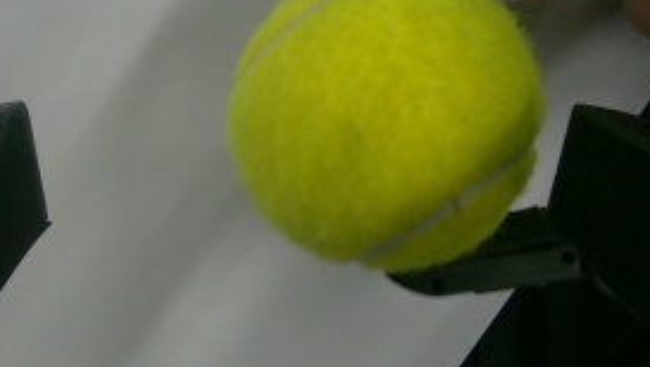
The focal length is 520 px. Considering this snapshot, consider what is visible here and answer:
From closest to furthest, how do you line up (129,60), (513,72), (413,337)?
(513,72) → (129,60) → (413,337)

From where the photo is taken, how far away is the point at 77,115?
0.158 meters

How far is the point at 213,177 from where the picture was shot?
174 millimetres

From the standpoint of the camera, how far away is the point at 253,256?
0.183 m

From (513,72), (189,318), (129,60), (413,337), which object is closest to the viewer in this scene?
(513,72)

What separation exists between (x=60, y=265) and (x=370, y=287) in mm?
109

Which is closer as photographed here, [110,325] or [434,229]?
[434,229]

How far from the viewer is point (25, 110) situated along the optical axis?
0.079 metres

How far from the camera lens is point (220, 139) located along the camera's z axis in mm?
172

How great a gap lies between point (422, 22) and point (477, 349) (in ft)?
0.504

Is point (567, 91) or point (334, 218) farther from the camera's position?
point (567, 91)

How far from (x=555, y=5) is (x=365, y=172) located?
0.442 feet

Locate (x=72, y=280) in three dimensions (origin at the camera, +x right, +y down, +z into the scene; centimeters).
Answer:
(-8.5, 3.3, 16.9)

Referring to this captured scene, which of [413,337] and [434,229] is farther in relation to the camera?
[413,337]

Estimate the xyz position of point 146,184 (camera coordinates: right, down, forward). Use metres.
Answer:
(-0.060, 0.000, 0.169)

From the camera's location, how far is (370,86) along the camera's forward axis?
9.9 cm

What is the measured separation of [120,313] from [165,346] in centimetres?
2.0

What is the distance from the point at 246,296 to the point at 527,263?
0.103 m

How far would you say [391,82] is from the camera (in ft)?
0.321

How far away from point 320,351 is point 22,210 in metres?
0.138

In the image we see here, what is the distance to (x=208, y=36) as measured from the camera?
16.4 centimetres

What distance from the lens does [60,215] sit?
16.3 centimetres

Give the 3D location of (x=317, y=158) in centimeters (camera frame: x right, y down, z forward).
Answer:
(-0.2, -0.5, 10.2)
